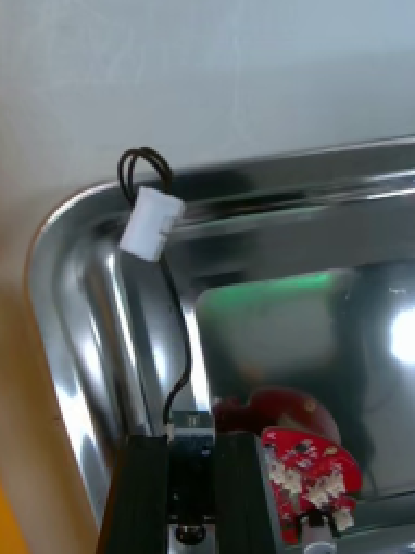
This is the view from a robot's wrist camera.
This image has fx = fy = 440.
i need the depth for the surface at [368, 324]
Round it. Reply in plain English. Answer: 21cm.
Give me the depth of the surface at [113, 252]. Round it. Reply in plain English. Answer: Approximately 18cm.
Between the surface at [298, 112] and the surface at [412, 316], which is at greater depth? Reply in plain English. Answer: The surface at [412, 316] is farther.
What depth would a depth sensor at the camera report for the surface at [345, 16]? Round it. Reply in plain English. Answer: Approximately 15cm.
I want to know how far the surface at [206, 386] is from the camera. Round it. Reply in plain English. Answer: 21cm from the camera.
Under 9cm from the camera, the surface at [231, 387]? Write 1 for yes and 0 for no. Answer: 0
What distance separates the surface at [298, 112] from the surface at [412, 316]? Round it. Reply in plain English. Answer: Roughly 11cm.
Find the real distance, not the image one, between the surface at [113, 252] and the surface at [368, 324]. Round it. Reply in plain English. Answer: Looks like 12cm.
